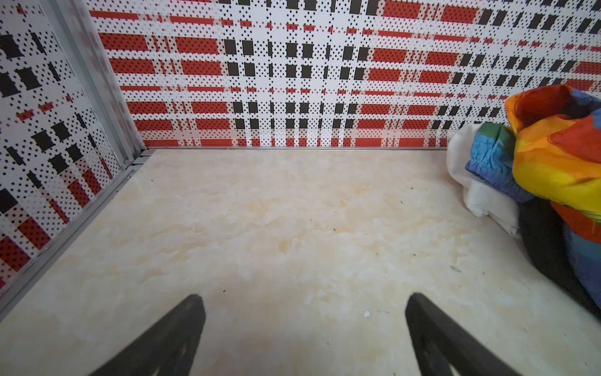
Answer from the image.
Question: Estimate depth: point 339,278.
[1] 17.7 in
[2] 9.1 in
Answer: 2

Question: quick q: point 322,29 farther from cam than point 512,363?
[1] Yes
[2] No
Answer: 1

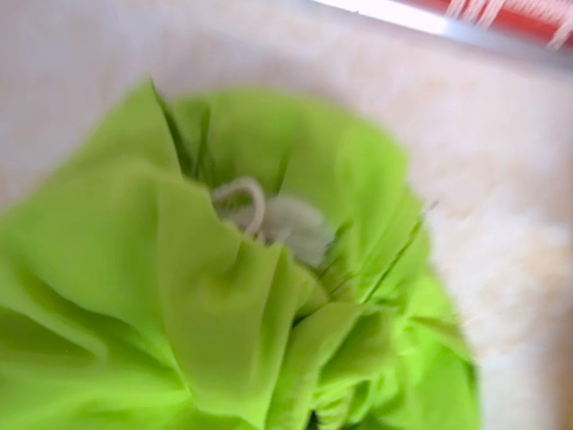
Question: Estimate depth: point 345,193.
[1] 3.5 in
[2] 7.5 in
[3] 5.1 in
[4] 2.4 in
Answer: 2

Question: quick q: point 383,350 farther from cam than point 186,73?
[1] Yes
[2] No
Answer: 2

